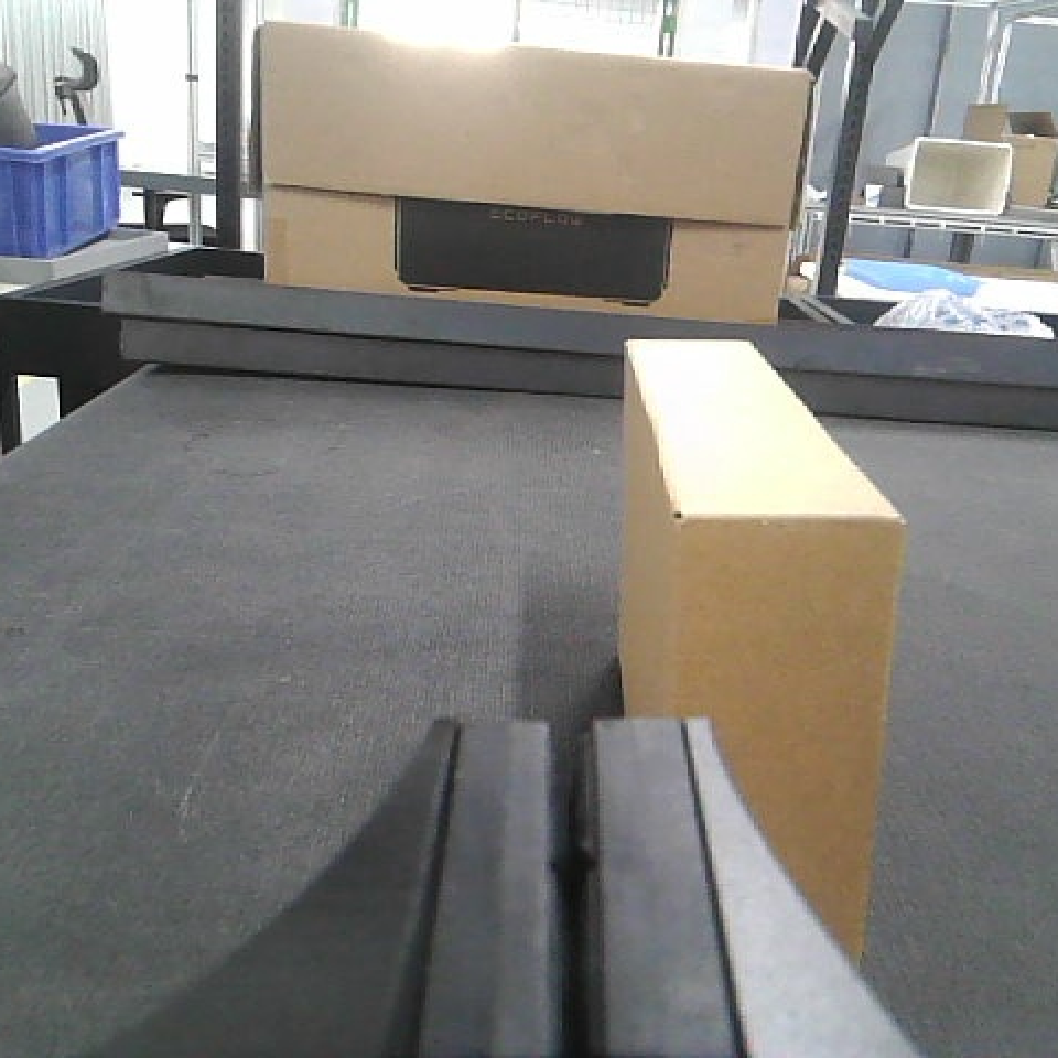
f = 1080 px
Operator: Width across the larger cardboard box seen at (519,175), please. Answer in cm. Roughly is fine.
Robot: ~21 centimetres
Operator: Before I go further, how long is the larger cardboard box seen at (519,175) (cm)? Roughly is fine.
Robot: ~47 centimetres
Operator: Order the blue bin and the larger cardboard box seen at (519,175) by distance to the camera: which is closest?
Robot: the larger cardboard box
